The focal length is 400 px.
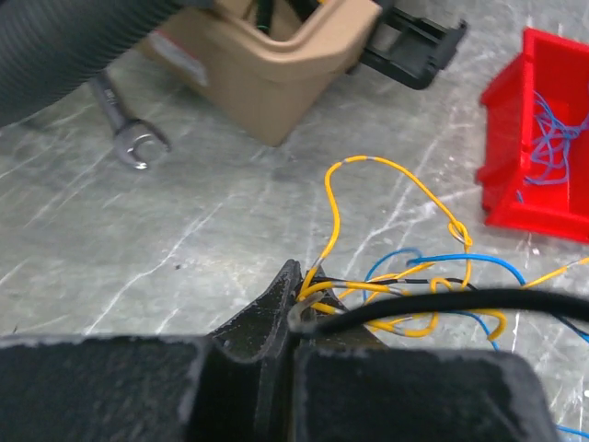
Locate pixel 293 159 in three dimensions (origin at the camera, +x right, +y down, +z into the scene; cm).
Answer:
(-0.1, -5.9, 38.2)

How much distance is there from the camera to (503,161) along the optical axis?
1.147 ft

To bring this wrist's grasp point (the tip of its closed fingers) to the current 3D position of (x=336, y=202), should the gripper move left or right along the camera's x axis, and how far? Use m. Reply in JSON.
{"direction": "right", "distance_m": 0.036}

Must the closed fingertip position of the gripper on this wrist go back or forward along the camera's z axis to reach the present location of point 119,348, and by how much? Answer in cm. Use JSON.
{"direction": "back", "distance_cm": 11.4}

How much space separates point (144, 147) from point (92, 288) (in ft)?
0.425

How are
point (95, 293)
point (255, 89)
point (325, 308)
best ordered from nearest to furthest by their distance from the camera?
point (325, 308), point (255, 89), point (95, 293)

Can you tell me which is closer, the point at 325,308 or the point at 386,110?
the point at 325,308

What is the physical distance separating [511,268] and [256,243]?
251 mm

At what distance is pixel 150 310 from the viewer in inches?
13.39

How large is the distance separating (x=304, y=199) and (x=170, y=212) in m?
0.120

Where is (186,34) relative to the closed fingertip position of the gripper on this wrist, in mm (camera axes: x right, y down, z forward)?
(-80, -148, 133)

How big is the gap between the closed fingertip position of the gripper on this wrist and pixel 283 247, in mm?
214

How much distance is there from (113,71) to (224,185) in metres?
0.151

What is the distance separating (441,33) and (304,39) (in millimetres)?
112

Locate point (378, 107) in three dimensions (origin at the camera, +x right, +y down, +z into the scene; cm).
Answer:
(8.7, -11.7, 40.3)

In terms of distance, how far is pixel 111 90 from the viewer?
37.4 cm

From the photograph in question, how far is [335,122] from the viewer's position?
39.5 centimetres

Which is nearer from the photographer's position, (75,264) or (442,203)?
(75,264)

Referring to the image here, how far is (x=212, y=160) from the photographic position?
1.226ft

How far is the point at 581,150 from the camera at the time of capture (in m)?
0.393

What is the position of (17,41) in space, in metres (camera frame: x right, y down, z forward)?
(-0.131, -0.085, 0.197)

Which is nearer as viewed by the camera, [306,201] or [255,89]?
[255,89]

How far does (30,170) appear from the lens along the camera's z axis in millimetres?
356

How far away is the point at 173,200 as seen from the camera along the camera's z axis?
1.189 ft

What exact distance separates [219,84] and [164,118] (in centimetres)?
8.6

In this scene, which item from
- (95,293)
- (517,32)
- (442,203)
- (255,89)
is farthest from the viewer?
(517,32)

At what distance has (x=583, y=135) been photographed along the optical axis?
39.3 centimetres
